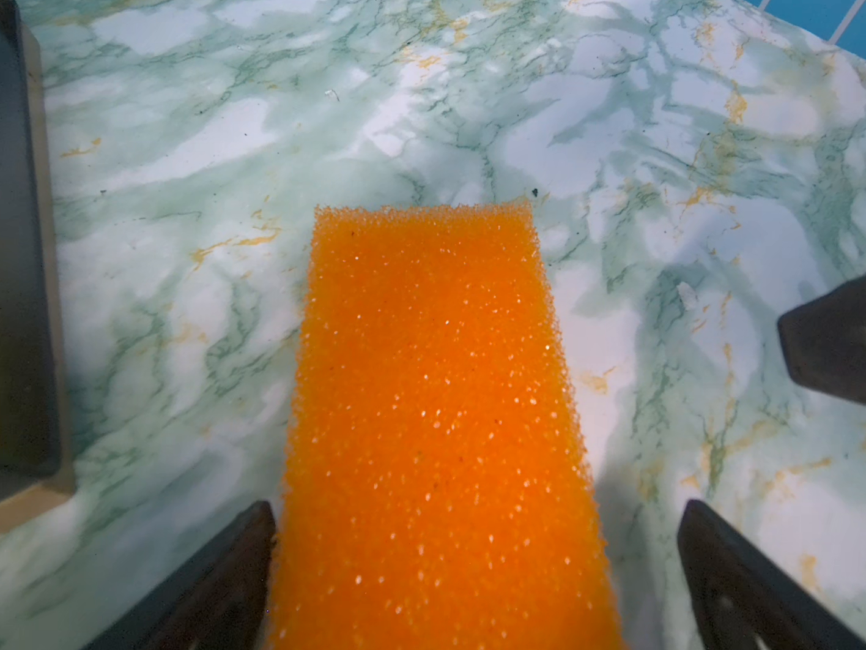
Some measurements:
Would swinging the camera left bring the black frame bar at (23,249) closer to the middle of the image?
yes
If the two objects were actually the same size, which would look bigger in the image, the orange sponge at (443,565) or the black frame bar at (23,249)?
the orange sponge
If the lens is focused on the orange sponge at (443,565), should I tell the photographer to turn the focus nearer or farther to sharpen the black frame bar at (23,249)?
farther
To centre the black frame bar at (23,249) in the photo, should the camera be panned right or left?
left
